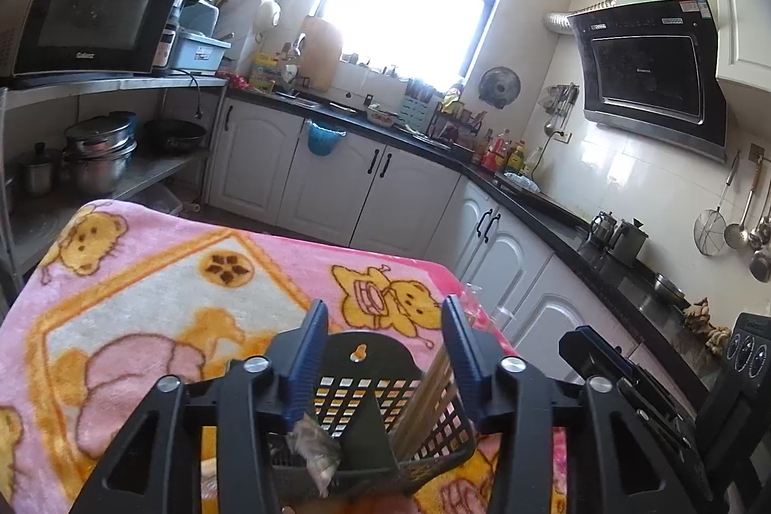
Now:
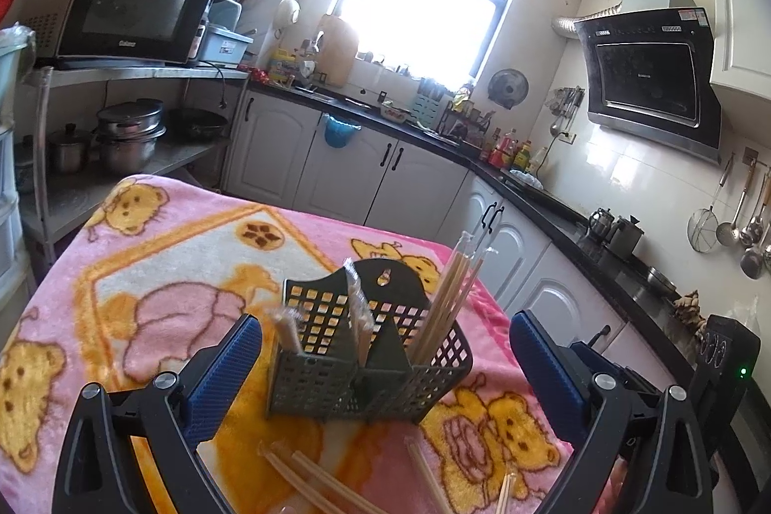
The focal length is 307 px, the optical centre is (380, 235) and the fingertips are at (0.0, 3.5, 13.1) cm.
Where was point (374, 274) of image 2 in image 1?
[347, 350]
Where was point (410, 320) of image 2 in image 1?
[396, 392]
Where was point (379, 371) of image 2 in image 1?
[358, 472]
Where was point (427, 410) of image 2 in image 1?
[421, 483]
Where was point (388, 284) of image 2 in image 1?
[364, 360]
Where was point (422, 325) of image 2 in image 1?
[411, 399]
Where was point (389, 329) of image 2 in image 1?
[369, 409]
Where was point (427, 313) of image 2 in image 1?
[418, 384]
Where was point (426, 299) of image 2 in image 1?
[416, 368]
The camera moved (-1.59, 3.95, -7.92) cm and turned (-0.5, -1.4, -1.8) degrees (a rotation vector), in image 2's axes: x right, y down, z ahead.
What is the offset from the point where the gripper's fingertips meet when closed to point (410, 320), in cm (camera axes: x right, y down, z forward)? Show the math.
Same point in image 1: (396, 392)
Lens distortion: too large to triangulate
Estimated depth ≈ 31.2 cm
Right of the camera ≈ 3.1 cm
Down from the camera ≈ 8.9 cm
From the fingertips = (right, down, depth) - fingertips = (3.1, 8.9, 31.2) - (0.0, 3.5, 13.1) = (3.1, 5.4, 18.1) cm
Between the fingers? no
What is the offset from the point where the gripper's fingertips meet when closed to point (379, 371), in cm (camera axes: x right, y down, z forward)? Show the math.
Same point in image 1: (358, 472)
Lens distortion: too large to triangulate
Estimated depth ≈ 23.4 cm
Right of the camera ≈ -0.1 cm
Down from the camera ≈ 11.2 cm
From the fingertips = (right, down, depth) - fingertips = (-0.1, 11.2, 23.4) - (0.0, 3.5, 13.1) = (-0.1, 7.7, 10.3) cm
Between the fingers? no
